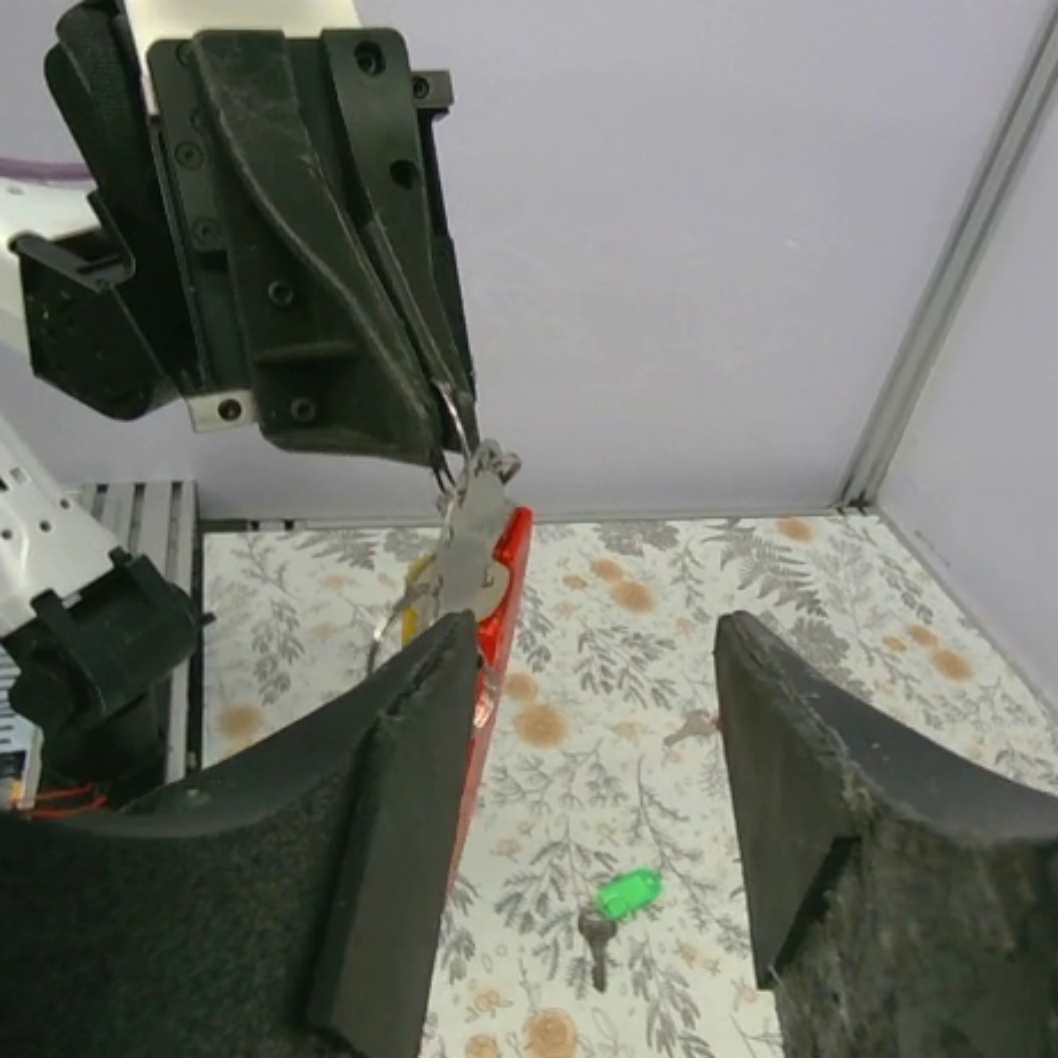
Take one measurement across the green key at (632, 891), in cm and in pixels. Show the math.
Real size: about 4.6 cm
Edge pixels: (599, 910), (659, 877)
Apparent size = sqrt((659 - 599)^2 + (910 - 877)^2) = 68 px
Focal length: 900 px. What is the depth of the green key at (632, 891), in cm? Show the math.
Distance from the camera = focal length * real size / apparent size = 900 * 4.6 / 68 = 60.9 cm
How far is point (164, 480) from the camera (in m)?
0.802
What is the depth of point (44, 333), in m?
0.337
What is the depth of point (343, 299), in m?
0.195
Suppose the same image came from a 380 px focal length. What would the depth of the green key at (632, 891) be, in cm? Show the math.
Distance from the camera = focal length * real size / apparent size = 380 * 4.6 / 68 = 25.7 cm
